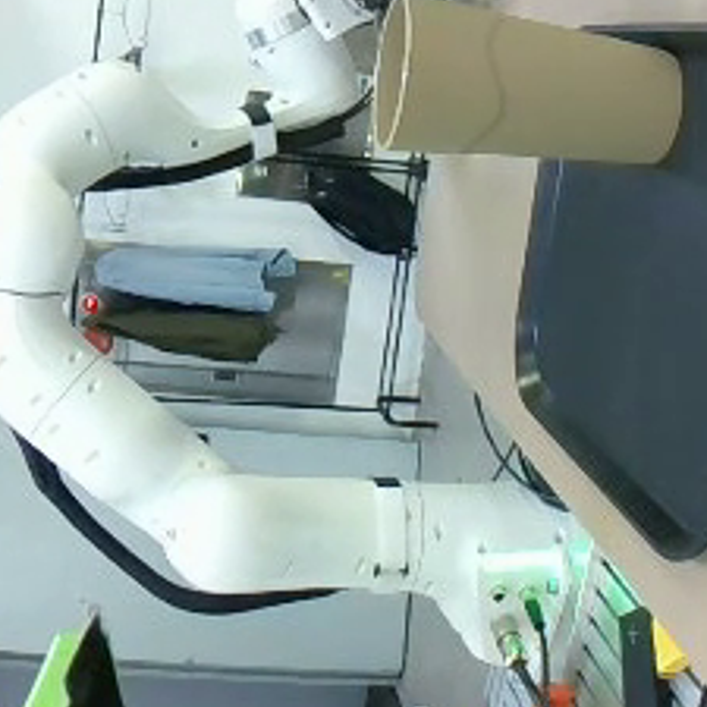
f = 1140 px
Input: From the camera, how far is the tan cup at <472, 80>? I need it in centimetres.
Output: 56.3 centimetres.
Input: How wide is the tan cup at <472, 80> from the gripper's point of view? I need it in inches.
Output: 2.7 inches.
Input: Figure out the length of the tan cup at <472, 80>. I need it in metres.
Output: 0.167 metres.
